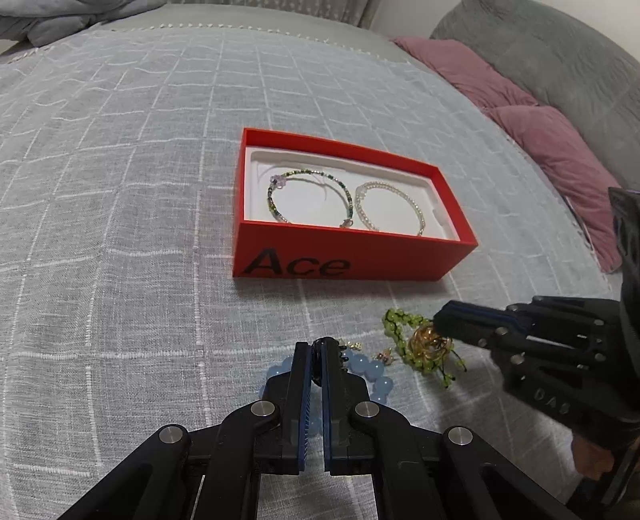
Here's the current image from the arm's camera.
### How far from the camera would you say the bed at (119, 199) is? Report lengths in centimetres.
18.3 centimetres

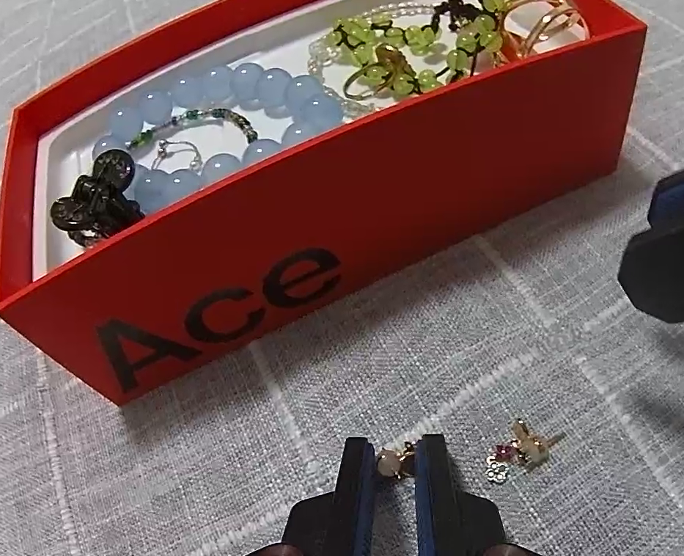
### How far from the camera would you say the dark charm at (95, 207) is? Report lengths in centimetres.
13.9 centimetres

